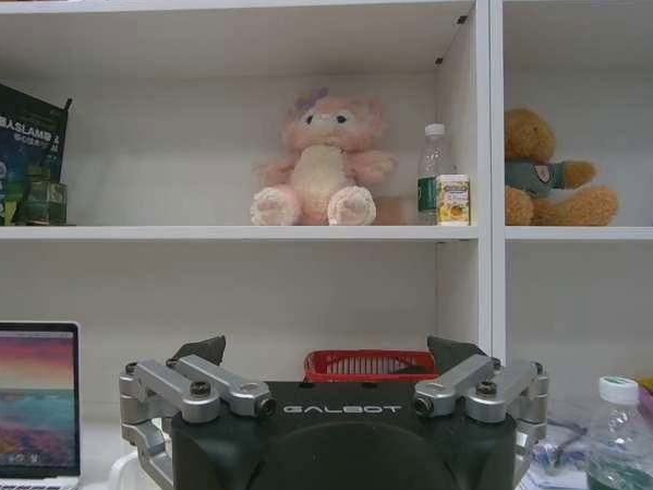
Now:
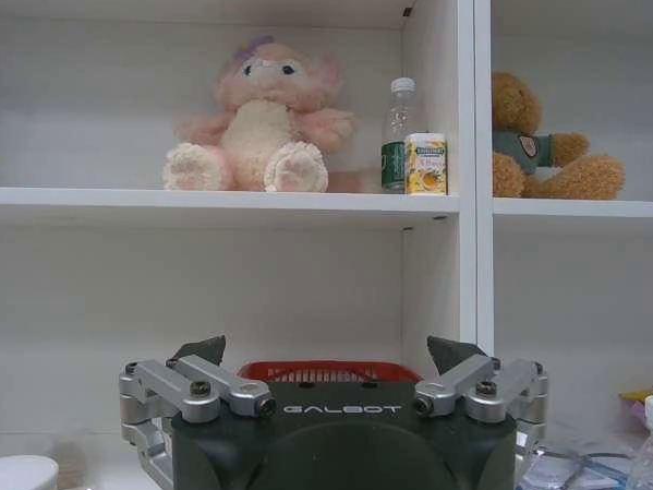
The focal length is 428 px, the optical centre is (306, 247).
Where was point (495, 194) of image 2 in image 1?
[507, 223]
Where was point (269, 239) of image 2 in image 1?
[326, 251]
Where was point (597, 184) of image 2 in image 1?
[594, 212]
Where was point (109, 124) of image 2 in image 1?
[197, 162]
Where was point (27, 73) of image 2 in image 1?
[134, 123]
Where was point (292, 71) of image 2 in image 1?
[345, 120]
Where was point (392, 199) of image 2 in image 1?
[425, 229]
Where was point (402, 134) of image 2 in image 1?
[434, 172]
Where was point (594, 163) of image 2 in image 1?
[592, 193]
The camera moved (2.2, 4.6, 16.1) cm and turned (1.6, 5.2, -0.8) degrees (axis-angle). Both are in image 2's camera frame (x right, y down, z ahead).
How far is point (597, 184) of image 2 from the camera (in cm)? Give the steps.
In image 1: (594, 212)
Lens distortion: small
Corrected for the turn = (594, 212) rotated by (-1.6, -5.2, 0.8) degrees = (541, 229)
Disparity in x = 541 - 597 = -56 px
Pixels from centre = 541 - 306 = 235 px
Depth = (focal length × move right - pixels from centre × move ahead) / disparity = (428 × 2.2 - 235 × 16.1) / (-56) = (941.6 - 3783.5) / (-56) = -2841.9 / (-56) = 50.7 cm
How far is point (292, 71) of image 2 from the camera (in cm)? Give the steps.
In image 1: (345, 120)
Lens distortion: small
Corrected for the turn = (345, 120) rotated by (-1.6, -5.2, 0.8) degrees = (308, 134)
Disparity in y = 134 - 71 = 63 px
Pixels from centre = 134 - 247 = -113 px
Depth = (focal length × move down - pixels from centre × move ahead) / disparity = (428 × 4.6 - (-113) × 16.1) / 63 = (1968.8 - (-1819.3)) / 63 = 3788.1 / 63 = 60.1 cm
